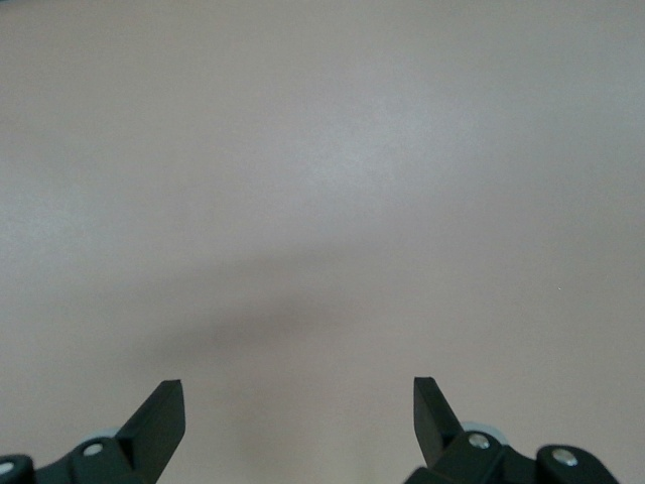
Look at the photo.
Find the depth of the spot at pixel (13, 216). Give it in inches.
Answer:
The camera is separated from the spot at pixel (13, 216) by 23.9 inches.
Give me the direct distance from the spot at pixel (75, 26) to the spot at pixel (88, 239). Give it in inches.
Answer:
The vector from the spot at pixel (75, 26) to the spot at pixel (88, 239) has a length of 12.6 inches.
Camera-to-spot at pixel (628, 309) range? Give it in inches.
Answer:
Measured from the camera, the spot at pixel (628, 309) is 25.1 inches away.
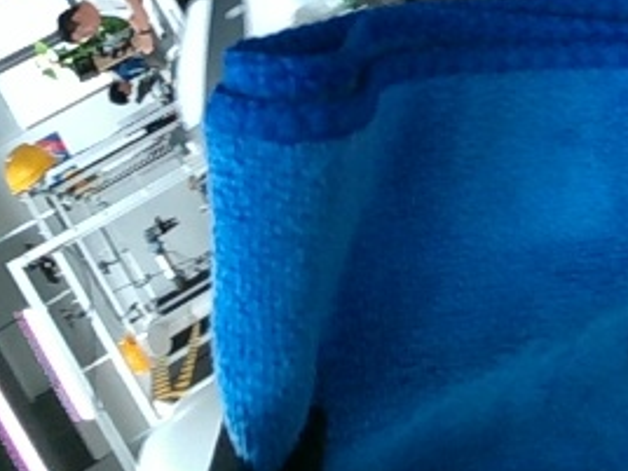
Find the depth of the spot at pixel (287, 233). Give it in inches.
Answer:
The camera is separated from the spot at pixel (287, 233) by 5.3 inches.
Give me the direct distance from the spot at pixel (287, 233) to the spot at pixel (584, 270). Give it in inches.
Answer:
The vector from the spot at pixel (287, 233) to the spot at pixel (584, 270) has a length of 2.4 inches.
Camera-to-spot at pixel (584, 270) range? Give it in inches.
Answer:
Measured from the camera, the spot at pixel (584, 270) is 6.4 inches away.
